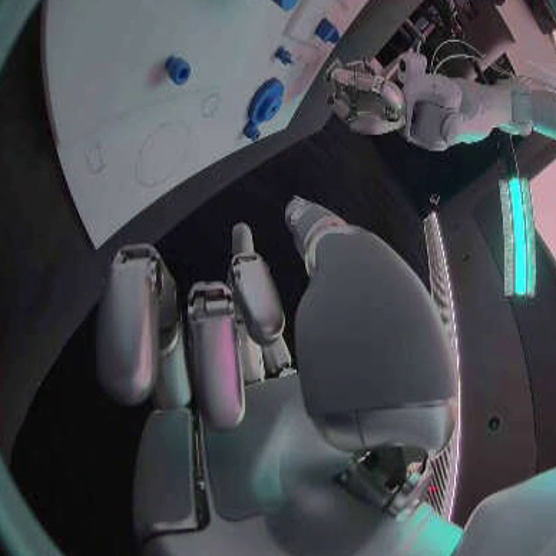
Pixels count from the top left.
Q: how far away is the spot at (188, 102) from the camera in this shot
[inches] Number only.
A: 5.4
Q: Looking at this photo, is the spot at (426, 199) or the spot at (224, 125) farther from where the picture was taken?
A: spot at (426, 199)
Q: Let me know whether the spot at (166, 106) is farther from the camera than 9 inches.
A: no
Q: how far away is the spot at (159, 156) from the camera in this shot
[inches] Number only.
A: 6.2
